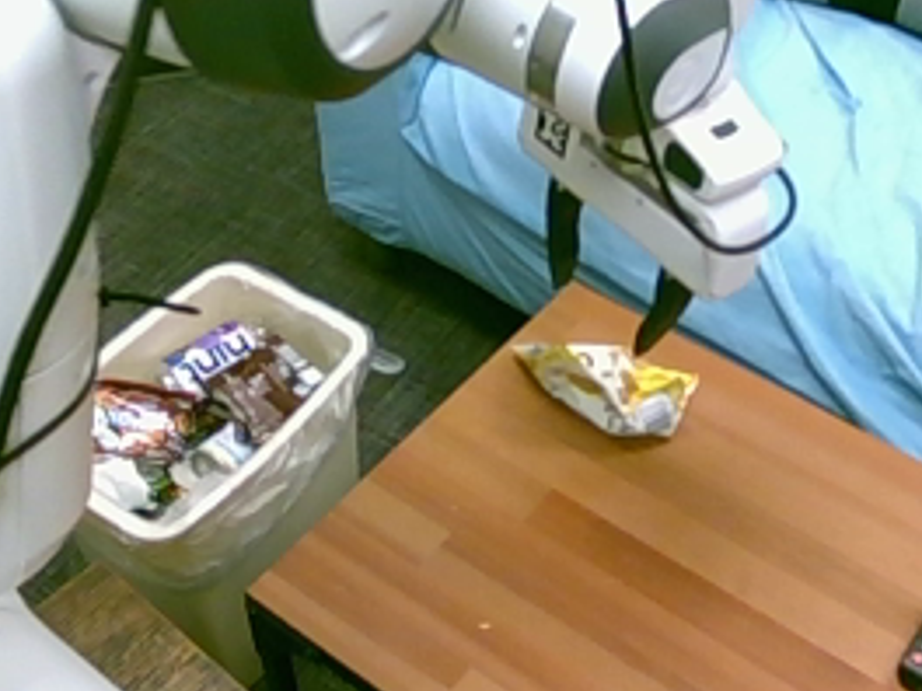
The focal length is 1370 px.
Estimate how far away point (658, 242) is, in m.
0.900
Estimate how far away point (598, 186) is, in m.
0.929
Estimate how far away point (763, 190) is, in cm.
85.5
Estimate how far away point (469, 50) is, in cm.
76.9
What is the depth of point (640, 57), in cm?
71.7
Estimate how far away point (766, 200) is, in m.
0.857
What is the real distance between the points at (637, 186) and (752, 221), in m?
0.083
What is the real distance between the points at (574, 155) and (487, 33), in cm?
20.0
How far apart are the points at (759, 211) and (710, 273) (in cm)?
4.9
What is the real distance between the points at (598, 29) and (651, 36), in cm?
2.7
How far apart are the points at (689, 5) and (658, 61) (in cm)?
3.7
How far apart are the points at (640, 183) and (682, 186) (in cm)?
5.4
